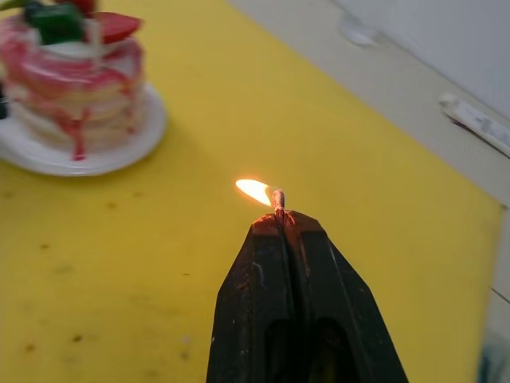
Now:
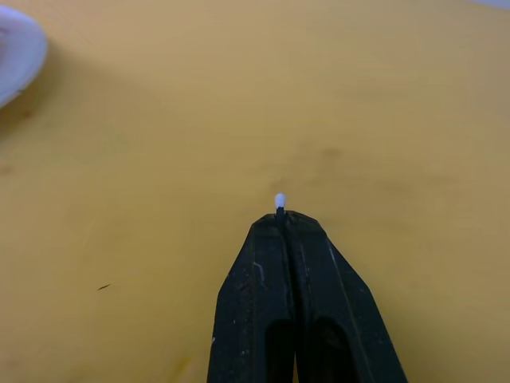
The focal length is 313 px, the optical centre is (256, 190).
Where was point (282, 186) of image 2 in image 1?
hidden
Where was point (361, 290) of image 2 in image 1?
on the gripper
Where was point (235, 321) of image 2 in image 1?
on the gripper
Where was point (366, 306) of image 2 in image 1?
on the gripper
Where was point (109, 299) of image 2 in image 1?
[171, 273]
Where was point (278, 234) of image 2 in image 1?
on the gripper
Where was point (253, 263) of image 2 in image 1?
on the gripper
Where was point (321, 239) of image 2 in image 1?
on the gripper
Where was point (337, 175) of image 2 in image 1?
hidden
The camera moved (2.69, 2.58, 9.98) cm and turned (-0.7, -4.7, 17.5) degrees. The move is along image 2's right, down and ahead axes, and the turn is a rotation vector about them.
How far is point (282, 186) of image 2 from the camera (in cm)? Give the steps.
Match in image 1: hidden, so can't triangulate
Depth ≈ 13.1 cm
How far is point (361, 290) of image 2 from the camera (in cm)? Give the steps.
Match in image 1: it moves with the camera, so can't triangulate
Depth ≈ 6.6 cm
